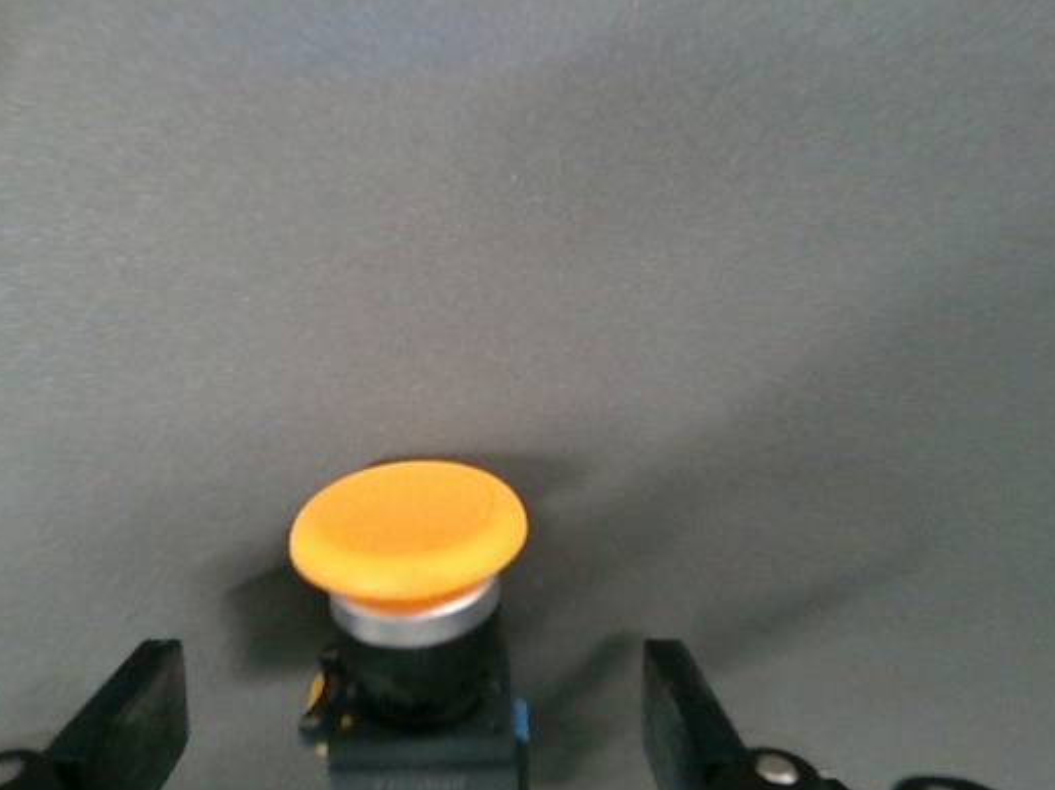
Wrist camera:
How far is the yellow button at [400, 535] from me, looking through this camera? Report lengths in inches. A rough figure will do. 5in or so.
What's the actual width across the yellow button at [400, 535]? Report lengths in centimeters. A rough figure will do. I'd estimate 4cm.
